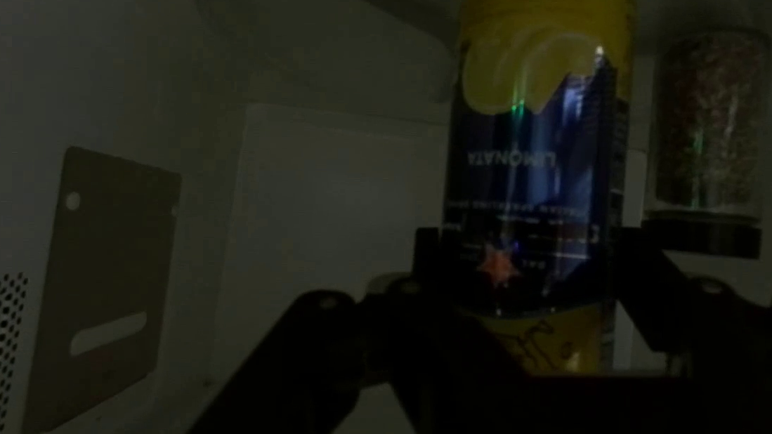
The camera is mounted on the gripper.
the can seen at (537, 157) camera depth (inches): 5.6
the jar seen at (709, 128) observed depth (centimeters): 19.9
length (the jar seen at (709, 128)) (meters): 0.086
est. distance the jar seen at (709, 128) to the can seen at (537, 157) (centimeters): 9.7
